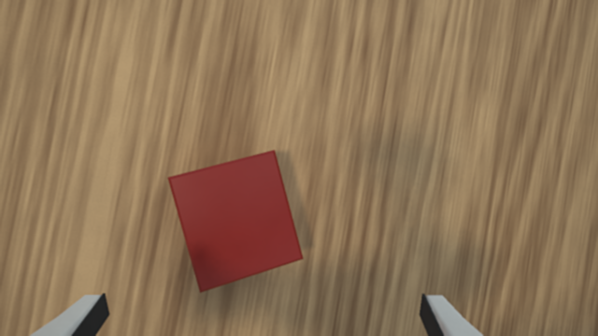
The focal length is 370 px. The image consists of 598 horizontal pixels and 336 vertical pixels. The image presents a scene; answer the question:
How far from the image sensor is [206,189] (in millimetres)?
167

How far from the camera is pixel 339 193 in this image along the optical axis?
0.690 feet

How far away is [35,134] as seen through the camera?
0.582 feet

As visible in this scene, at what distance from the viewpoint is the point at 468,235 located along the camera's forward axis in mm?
228

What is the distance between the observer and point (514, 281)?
0.23 m

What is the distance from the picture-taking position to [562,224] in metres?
0.24

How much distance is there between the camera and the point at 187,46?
0.632 ft

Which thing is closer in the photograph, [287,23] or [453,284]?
[287,23]

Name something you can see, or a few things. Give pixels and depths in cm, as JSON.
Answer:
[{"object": "block", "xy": [235, 219], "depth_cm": 16.9}]

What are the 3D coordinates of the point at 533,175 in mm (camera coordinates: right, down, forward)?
(150, 4, 239)

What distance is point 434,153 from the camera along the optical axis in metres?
0.22

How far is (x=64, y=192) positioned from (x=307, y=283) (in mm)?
131

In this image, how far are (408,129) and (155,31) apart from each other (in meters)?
0.15

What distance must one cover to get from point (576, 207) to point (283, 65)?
8.35 inches

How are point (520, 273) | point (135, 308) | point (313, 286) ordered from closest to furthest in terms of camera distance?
point (135, 308)
point (313, 286)
point (520, 273)

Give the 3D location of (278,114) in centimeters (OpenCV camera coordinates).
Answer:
(-1.1, -2.9, 20.3)

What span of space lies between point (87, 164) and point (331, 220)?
12.8 cm

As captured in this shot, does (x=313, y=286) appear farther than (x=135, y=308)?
Yes
